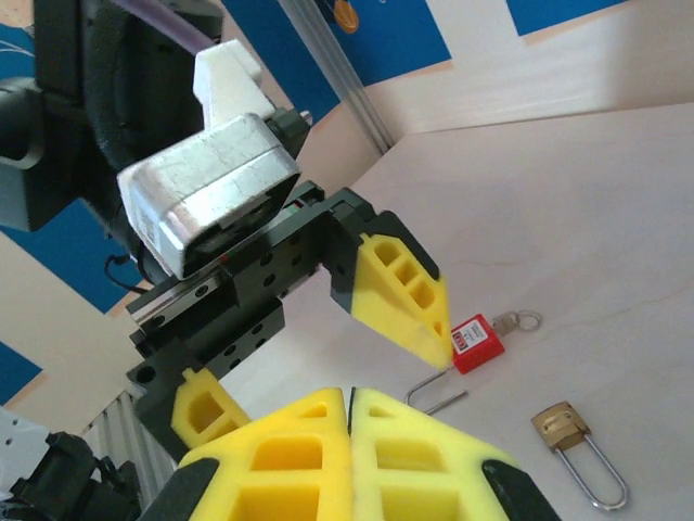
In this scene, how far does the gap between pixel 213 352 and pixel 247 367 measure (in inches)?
17.06

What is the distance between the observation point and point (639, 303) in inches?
13.39

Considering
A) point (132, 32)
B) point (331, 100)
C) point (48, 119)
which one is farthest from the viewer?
point (331, 100)

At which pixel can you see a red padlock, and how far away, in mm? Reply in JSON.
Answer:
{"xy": [477, 340], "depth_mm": 379}

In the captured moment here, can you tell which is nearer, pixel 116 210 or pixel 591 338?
pixel 116 210

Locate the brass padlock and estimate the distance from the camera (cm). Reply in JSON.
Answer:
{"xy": [560, 427], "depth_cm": 29.3}

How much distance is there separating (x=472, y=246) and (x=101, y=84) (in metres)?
0.427

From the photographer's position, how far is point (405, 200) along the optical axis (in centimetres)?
69.9

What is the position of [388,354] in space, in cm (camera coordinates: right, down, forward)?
(4.7, 10.1, 45.9)

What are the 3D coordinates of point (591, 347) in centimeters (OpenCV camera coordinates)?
(19.6, 6.9, 33.6)

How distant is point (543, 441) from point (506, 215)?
11.33 inches

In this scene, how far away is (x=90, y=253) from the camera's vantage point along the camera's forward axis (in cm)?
69.8

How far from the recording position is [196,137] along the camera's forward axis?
0.370ft

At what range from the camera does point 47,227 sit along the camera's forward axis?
2.160 ft

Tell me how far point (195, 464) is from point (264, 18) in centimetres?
88.8

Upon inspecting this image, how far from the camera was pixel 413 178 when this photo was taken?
74.2 cm

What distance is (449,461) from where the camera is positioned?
0.211 feet

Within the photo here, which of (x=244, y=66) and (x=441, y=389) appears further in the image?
(x=441, y=389)

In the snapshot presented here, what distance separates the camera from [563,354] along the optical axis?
0.345 metres

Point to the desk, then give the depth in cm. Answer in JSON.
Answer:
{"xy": [607, 216], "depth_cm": 42.7}
